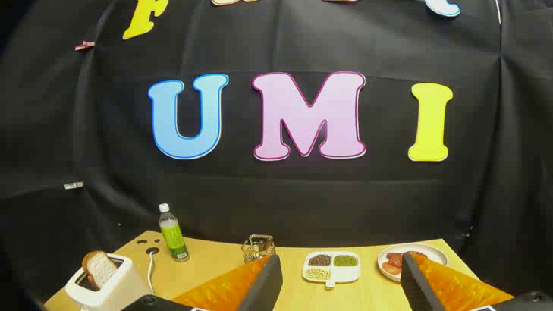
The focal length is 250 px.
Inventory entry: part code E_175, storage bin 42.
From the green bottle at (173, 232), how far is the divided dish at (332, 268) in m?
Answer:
0.473m
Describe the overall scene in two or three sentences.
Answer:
A light wooden table stands in front of a black backdrop decorated with large colorful letters. On the table are a toaster with bread, a bottle, a small wire item, a divided dish with small pieces of food, and a plate of food. Orange and dark gripper fingers reach in from the bottom edge.
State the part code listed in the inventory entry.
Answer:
E_175
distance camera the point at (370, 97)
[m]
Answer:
0.727m
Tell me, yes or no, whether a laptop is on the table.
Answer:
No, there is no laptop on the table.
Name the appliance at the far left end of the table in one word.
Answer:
Toaster
